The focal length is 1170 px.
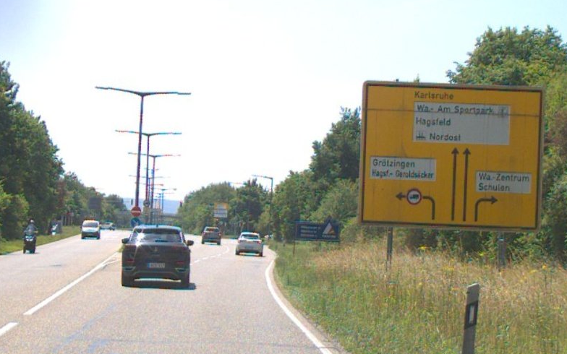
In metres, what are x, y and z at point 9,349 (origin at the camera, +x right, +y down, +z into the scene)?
(-3.36, 2.01, 14.05)

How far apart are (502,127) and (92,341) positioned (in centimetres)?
1404

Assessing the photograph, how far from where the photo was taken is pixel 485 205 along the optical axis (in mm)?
26695

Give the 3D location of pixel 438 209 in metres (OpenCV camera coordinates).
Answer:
(3.49, 0.71, 26.62)

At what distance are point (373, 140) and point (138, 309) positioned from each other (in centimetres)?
774

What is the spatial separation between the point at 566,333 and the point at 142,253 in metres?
14.4

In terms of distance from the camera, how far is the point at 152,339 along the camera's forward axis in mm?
15759

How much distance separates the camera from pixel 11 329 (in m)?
16.6

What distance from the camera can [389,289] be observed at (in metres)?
22.1

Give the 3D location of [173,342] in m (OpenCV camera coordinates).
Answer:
(-1.49, 2.13, 15.69)

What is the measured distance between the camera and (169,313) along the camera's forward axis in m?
20.6

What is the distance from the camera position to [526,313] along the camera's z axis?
15737 mm

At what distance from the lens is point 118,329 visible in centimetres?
1721

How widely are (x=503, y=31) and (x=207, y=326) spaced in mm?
61364

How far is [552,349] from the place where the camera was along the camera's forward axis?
15.0 m

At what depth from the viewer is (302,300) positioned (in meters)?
25.1

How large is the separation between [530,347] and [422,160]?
11968 millimetres
